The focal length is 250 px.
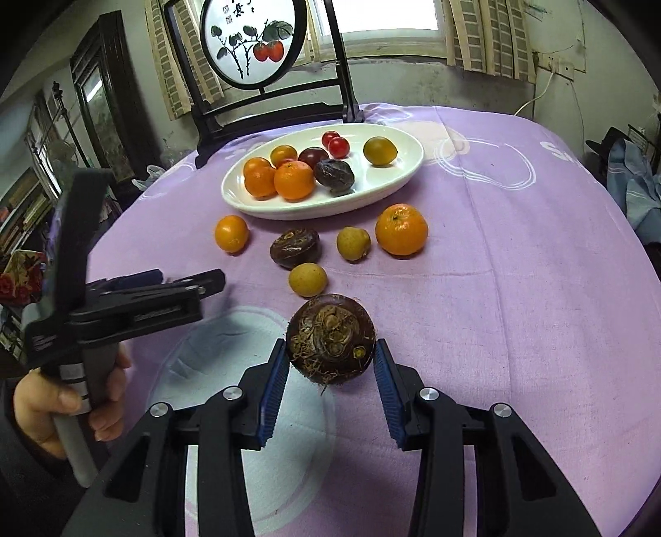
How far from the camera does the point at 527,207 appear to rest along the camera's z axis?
0.204 meters

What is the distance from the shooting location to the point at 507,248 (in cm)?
18.2

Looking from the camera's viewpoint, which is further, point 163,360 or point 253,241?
point 253,241

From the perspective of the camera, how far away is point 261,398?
3.04 inches

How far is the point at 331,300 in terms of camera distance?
0.387 feet

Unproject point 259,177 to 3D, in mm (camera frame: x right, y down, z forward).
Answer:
(-83, -118, 265)

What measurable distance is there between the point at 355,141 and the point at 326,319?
32.9cm

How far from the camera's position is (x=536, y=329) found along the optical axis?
13.3 cm

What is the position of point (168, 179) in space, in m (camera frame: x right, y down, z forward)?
(-0.366, -0.228, 0.453)

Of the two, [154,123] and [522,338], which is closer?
[522,338]

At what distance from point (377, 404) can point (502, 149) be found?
380mm

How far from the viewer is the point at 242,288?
211 millimetres

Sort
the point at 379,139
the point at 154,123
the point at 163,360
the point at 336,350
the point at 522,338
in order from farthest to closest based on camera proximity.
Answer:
the point at 154,123 > the point at 379,139 > the point at 163,360 > the point at 522,338 > the point at 336,350

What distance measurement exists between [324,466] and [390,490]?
0.039 meters

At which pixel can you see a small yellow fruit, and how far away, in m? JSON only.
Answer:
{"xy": [307, 280], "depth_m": 0.179}

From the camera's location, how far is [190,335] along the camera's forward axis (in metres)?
0.189

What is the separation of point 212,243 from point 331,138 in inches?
9.06

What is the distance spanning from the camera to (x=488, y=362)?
132 millimetres
